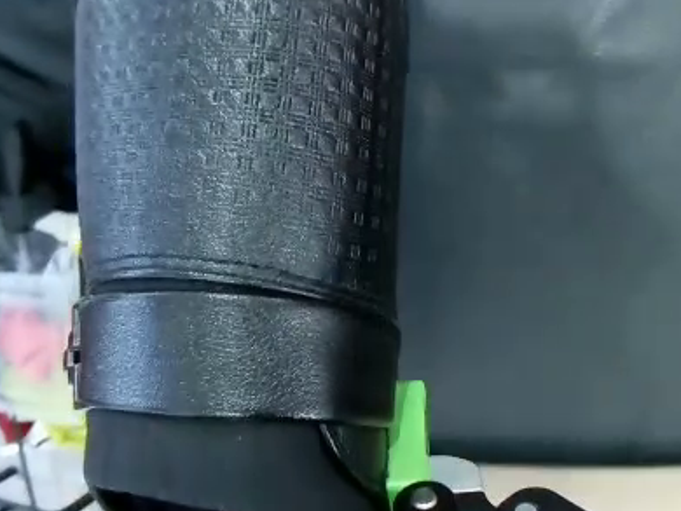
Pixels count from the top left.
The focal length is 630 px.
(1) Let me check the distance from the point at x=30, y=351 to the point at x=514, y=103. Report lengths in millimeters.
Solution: ~1375 mm.
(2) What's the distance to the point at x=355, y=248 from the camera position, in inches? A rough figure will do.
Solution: ~4 in.
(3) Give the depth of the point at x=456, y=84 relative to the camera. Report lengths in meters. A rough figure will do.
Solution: ~0.23 m.
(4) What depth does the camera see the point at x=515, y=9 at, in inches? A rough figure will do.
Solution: ~8 in.
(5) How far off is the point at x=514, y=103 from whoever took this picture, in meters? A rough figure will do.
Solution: ~0.23 m.
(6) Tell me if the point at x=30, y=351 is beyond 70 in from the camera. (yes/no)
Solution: No.
